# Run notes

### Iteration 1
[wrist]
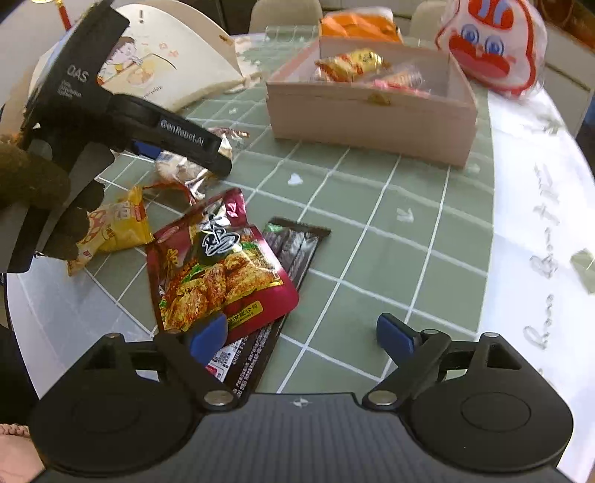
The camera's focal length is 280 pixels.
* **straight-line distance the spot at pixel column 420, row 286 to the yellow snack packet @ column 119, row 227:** 24.8 centimetres.

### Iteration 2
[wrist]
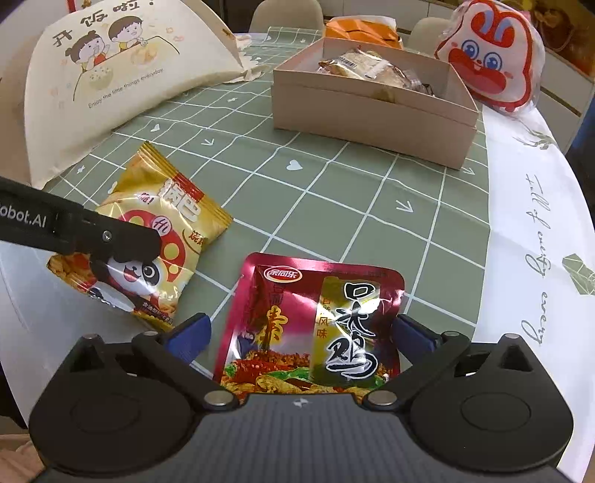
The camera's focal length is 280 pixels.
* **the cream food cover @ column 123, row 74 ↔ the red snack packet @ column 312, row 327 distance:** 40.2 centimetres.
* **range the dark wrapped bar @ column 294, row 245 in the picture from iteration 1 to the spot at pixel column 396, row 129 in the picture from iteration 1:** 14.4 centimetres.
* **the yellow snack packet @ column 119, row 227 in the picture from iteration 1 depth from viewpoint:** 20.8 centimetres.
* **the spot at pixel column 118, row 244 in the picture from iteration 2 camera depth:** 11.4 centimetres.
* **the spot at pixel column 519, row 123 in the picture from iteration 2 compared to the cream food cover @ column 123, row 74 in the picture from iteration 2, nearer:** The cream food cover @ column 123, row 74 in the picture from iteration 2.
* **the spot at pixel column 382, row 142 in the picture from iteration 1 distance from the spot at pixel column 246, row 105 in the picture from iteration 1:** 20.4 centimetres.
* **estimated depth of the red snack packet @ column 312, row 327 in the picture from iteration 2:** 14.1 centimetres.
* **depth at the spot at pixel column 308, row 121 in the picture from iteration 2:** 25.6 centimetres.
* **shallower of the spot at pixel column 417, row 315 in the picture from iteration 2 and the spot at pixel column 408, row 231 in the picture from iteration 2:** The spot at pixel column 417, row 315 in the picture from iteration 2.
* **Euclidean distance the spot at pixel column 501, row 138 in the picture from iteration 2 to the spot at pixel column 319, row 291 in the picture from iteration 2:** 35.7 centimetres.
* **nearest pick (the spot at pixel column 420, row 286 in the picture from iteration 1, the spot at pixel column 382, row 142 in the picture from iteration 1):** The spot at pixel column 420, row 286 in the picture from iteration 1.
